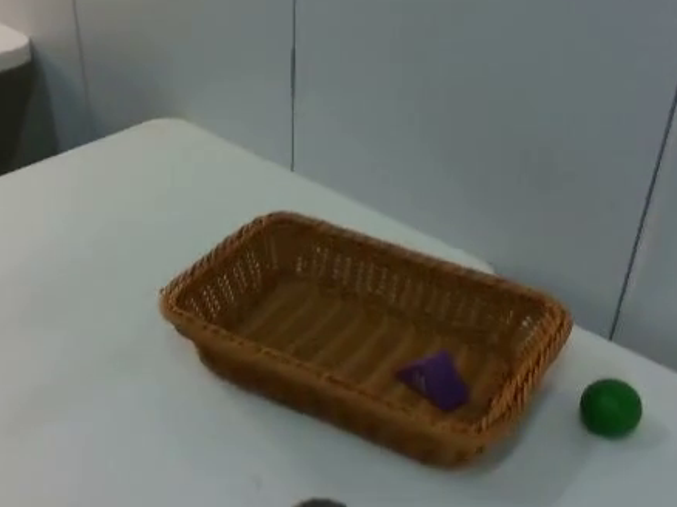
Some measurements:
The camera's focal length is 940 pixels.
> Which one is deeper in the image, the spot at (x=224, y=161) or the spot at (x=8, y=415)?
spot at (x=224, y=161)
> In the actual world, the spot at (x=167, y=302) is how far from the spot at (x=418, y=343), in cm? Leave out the unit.
21.8
> Roughly how far is the spot at (x=8, y=415) from the spot at (x=224, y=161) in the actual scene, in cm? Leave out the unit.
47.2
> Find which of the spot at (x=490, y=257) and the spot at (x=418, y=343) lies farther from the camera.
spot at (x=490, y=257)
> Is the spot at (x=167, y=302) more than 50 cm from where the picture was taken? Write 1 for yes and 0 for no.
1
> Tell me how far into the scene the spot at (x=183, y=98) sits, measured from the camera. Answer in cm. Leave out the unit.
118.8
